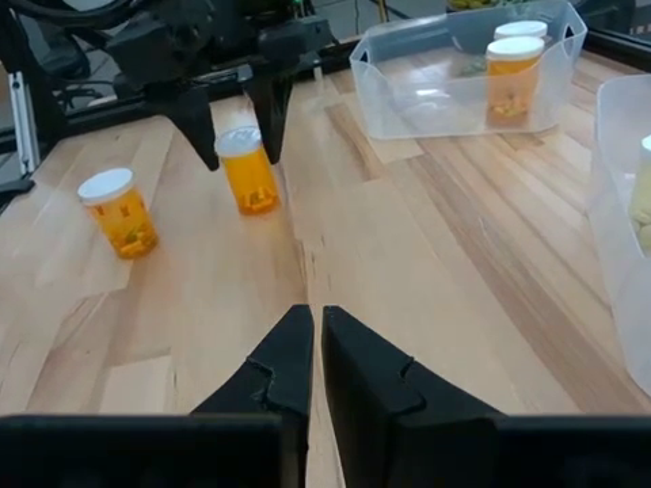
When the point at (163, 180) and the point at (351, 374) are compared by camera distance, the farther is the point at (163, 180).
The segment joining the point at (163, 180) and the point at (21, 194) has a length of 0.201 meters.
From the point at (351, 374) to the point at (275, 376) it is 0.015 meters.
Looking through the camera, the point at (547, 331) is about 0.253 meters away.
